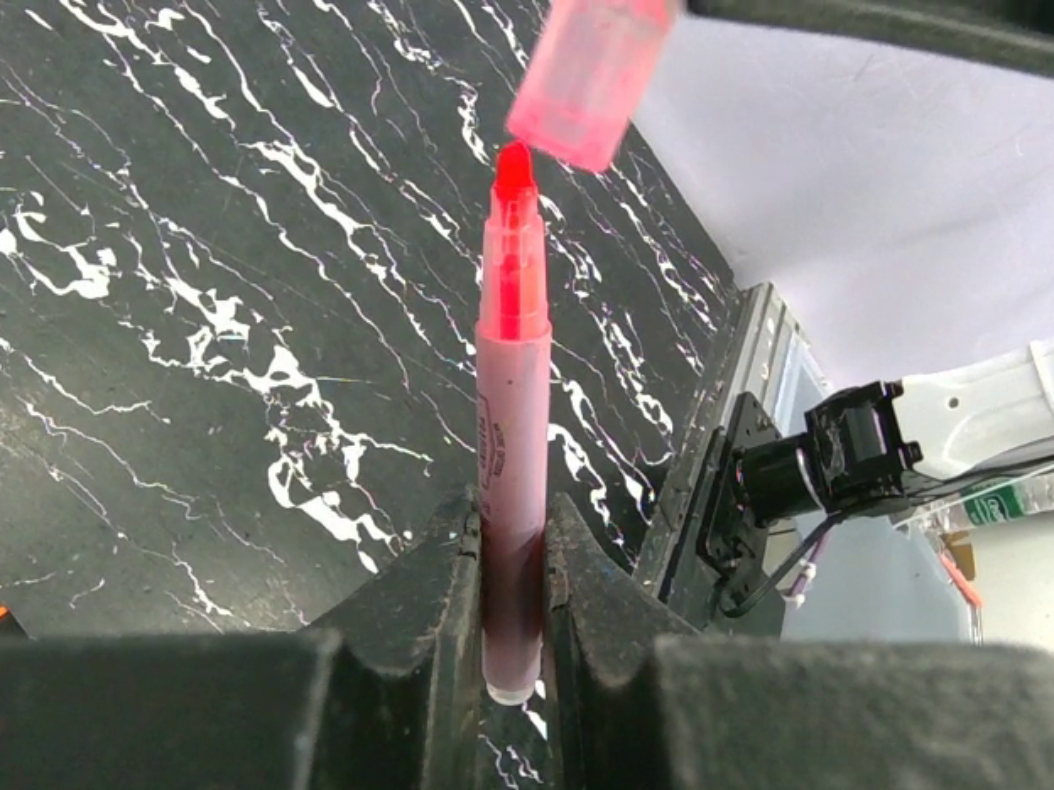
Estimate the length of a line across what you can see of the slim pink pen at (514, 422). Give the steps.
True size ≈ 1.1 cm
Edge pixels: (478, 422), (548, 422)
Apparent size = 548 - 478 = 70 px
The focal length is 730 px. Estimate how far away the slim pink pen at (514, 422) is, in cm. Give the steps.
Distance = focal length * true size / apparent size = 730 * 1.1 / 70 = 11.5 cm
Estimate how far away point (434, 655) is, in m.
0.069
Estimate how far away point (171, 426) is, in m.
0.283
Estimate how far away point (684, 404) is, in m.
0.587
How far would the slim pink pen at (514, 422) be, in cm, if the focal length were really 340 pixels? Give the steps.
Distance = focal length * true size / apparent size = 340 * 1.1 / 70 = 5.3 cm
